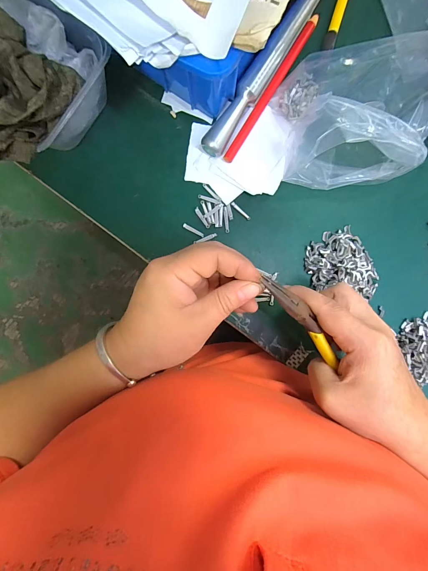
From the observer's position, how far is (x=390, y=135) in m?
0.23

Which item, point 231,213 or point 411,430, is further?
point 231,213

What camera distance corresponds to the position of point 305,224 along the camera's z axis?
11.26 inches

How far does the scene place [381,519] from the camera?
153 millimetres

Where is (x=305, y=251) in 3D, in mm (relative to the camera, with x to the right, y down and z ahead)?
(91, -33, 286)

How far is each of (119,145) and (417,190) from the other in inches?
11.72

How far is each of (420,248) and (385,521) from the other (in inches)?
9.52

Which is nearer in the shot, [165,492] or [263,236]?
[165,492]

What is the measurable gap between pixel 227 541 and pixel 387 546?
0.282ft

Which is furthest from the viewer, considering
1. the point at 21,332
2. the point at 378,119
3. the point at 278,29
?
the point at 21,332

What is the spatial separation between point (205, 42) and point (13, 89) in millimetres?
148

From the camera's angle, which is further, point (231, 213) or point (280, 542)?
point (231, 213)

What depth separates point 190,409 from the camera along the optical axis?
17.5cm

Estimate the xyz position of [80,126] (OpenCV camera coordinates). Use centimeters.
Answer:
(-12.2, -14.5, 26.3)

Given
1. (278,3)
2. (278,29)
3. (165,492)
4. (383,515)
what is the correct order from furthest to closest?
(278,29) → (278,3) → (383,515) → (165,492)

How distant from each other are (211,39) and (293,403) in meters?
0.26

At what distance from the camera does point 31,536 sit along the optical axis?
0.12 metres

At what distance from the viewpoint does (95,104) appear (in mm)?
261

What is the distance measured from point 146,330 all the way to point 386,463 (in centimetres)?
17.3

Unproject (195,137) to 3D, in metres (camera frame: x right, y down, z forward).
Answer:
(-0.018, -0.143, 0.278)

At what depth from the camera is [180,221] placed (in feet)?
0.93

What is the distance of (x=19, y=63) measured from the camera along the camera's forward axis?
207 millimetres

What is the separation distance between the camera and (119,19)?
0.18 metres
